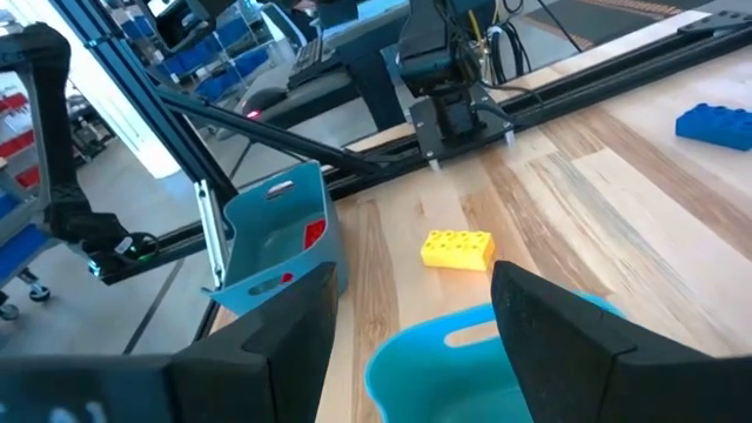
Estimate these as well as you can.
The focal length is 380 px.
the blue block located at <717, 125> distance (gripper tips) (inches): 16.1
